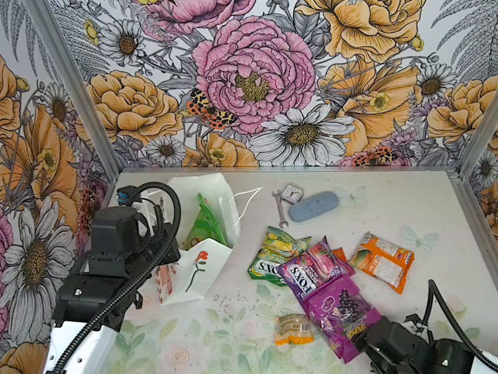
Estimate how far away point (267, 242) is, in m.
1.011
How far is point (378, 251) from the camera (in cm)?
99.7
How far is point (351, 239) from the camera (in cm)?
105.8
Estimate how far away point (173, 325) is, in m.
0.891
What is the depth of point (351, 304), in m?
0.858
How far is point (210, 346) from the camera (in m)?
0.863
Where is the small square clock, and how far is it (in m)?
(292, 194), 1.140 m
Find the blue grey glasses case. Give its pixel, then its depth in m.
(313, 206), 1.103 m
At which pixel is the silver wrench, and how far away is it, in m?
(277, 195), 1.156 m
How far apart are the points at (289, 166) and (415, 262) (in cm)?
51.7
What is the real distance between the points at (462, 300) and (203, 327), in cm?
65.9
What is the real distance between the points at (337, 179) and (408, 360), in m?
0.705
